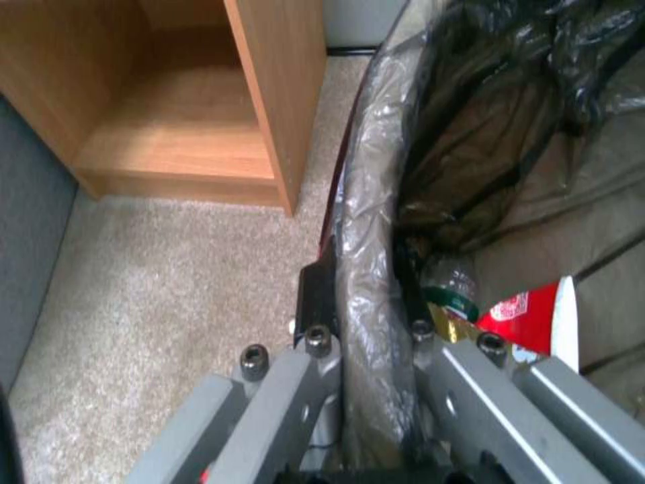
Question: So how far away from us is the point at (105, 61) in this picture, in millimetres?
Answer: 611 mm

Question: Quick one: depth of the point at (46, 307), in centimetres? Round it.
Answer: 52 cm

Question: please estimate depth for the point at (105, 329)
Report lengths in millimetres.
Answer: 509 mm

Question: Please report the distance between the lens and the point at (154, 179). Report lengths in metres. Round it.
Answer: 0.56 m

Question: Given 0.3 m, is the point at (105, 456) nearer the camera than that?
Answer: No

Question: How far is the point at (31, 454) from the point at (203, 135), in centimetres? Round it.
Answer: 42 cm

